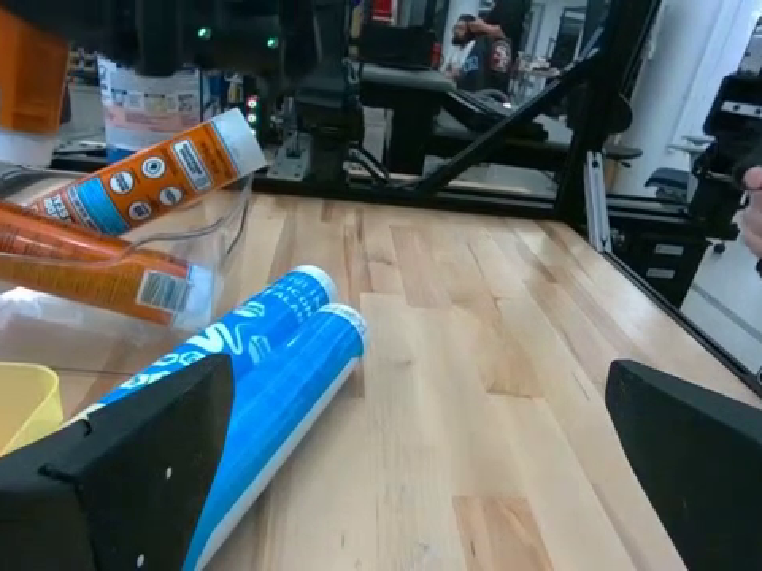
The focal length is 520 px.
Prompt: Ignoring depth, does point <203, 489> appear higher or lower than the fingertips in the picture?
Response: lower

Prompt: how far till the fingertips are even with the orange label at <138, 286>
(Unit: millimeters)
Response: about 203 millimeters

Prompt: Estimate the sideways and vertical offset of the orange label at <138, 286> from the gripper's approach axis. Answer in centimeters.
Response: 16.1 centimeters left and 5.0 centimeters down

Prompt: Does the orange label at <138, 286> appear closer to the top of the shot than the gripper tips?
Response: yes

